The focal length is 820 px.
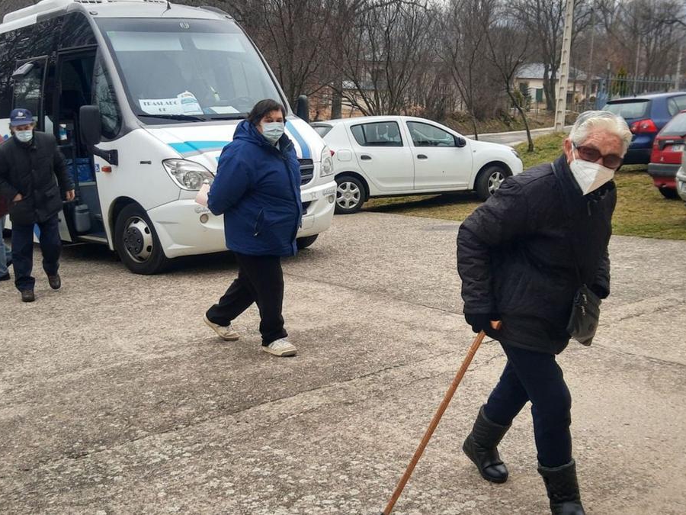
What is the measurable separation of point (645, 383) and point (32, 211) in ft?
17.9

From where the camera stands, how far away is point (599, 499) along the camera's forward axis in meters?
3.64

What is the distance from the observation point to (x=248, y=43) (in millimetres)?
9621

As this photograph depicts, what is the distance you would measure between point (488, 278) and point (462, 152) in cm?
1094

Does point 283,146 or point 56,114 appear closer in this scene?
point 283,146

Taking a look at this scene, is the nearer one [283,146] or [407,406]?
[407,406]

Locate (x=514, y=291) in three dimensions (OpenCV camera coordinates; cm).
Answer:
(69, 14, 332)

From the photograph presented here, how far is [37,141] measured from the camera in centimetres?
758

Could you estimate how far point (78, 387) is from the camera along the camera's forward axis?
515 centimetres

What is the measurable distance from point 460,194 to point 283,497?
12460 mm

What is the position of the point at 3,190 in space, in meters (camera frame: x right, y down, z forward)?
(-3.13, -0.62, 7.44)

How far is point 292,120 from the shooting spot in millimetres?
9274

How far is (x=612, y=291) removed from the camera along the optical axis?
24.3 ft

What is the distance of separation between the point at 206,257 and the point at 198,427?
528 centimetres

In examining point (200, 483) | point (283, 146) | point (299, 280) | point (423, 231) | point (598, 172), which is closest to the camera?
point (598, 172)

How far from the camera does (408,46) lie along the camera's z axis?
828 inches

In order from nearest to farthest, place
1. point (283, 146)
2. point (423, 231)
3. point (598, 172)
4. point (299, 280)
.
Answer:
point (598, 172) → point (283, 146) → point (299, 280) → point (423, 231)

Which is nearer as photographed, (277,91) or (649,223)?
(277,91)

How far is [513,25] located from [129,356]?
26.5 meters

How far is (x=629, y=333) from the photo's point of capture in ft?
20.0

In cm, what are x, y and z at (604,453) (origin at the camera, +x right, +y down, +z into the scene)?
(129, 97, 410)

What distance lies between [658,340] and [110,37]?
6271mm

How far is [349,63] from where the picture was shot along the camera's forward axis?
66.3ft
